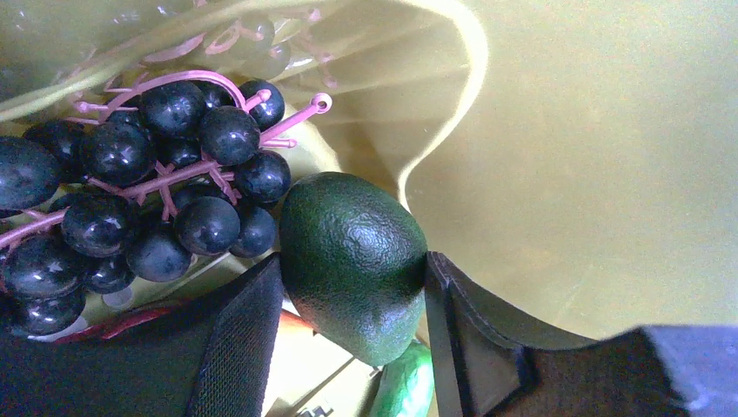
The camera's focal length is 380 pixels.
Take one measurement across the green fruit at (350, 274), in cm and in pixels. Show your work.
True size ~ 6.5 cm
Edge pixels: (346, 349), (356, 177)
Size in pixels = sqrt((356 - 346)**2 + (349 - 177)**2) = 172 px
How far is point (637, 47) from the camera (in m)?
0.064
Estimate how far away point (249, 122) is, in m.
0.117
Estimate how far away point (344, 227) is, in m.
0.128
